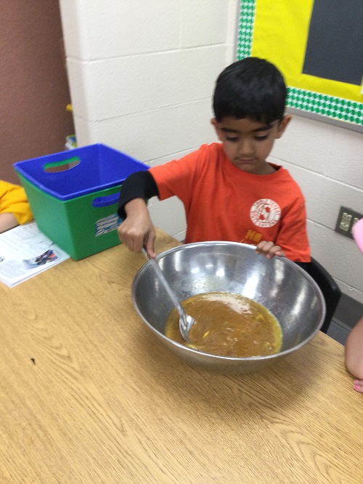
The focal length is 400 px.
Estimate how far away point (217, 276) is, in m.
0.818
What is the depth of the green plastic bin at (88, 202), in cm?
99.1
